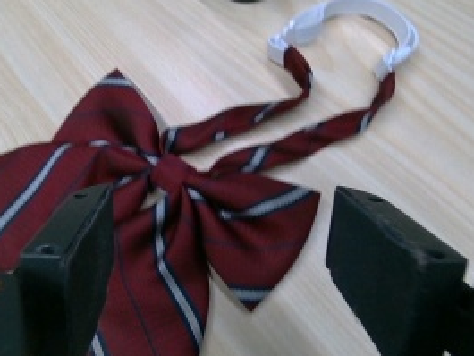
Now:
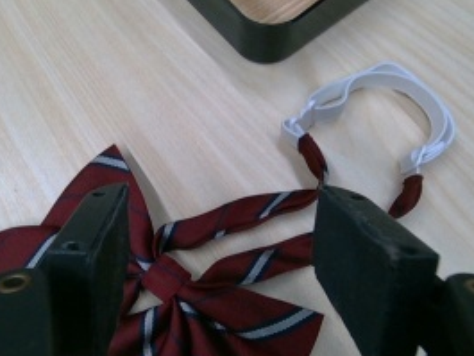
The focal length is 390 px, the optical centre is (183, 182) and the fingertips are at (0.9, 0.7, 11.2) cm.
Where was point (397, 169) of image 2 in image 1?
[372, 76]
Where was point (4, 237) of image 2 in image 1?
[14, 156]
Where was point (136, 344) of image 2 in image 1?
[148, 235]
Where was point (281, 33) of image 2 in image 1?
out of view
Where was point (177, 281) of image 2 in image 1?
[185, 172]
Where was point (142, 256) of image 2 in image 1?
[151, 152]
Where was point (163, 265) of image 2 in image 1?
[170, 160]
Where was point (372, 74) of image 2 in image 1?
out of view
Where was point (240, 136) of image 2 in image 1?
[230, 60]
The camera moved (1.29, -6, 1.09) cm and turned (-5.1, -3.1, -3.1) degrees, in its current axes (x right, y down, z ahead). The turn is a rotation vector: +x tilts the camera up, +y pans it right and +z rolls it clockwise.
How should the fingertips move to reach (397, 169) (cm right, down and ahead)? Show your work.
In image 1: (372, 76)
Lens distortion: small
Corrected for the turn = (372, 76) rotated by (5.1, 3.1, 3.1) degrees = (411, 46)
Shift in y = 46 - 169 = -123 px
Pixels from centre = 46 - 182 = -136 px
Depth = (focal length * move down - pixels from centre * move ahead) / shift = (390 * (-6) - (-136) * 1.09) / (-123) = (-2340 - (-148.24)) / (-123) = -2191.76 / (-123) = 17.8 cm
Right of the camera = (x - centre x) * depth / focal length = (397 - 183) * 17.8 / 390 = 9.8 cm
Down from the camera = (y - centre y) * depth / focal length = (169 - 182) * 17.8 / 390 = -0.6 cm
From the fingertips = (right, down, depth) - fingertips = (9.8, -0.6, 17.8) - (0.9, 0.7, 11.2) = (8.9, -1.3, 6.6) cm
Between the fingers? no
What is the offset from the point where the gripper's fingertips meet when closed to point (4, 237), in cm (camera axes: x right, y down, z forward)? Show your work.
In image 1: (14, 156)
Lens distortion: small
Corrected for the turn = (14, 156) rotated by (5.1, 3.1, 3.1) degrees = (39, 113)
Shift in y = 113 - 237 = -124 px
Pixels from centre = 113 - 182 = -69 px
Depth = (focal length * move down - pixels from centre * move ahead) / shift = (390 * (-6) - (-69) * 1.09) / (-124) = (-2340 - (-75.21)) / (-124) = -2264.79 / (-124) = 18.3 cm
Right of the camera = (x - centre x) * depth / focal length = (4 - 183) * 18.3 / 390 = -8.4 cm
Down from the camera = (y - centre y) * depth / focal length = (237 - 182) * 18.3 / 390 = 2.6 cm
From the fingertips = (right, down, depth) - fingertips = (-8.4, 2.6, 18.3) - (0.9, 0.7, 11.2) = (-9.3, 1.9, 7.1) cm
Between the fingers? no
